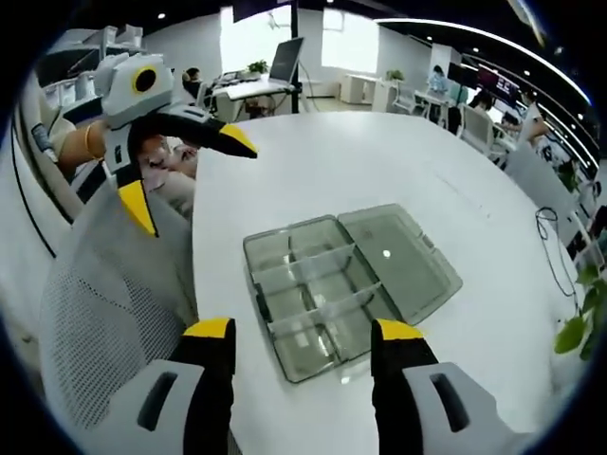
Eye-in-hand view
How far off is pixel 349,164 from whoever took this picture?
Estimated at 423 millimetres.
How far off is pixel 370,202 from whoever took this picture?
Estimated at 334 millimetres.
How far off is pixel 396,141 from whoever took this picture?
Estimated at 549 millimetres.
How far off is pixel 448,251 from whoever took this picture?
Estimated at 261 millimetres.
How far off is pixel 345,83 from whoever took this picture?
Estimated at 3598 millimetres.
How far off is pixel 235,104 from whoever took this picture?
Estimated at 1842 millimetres.
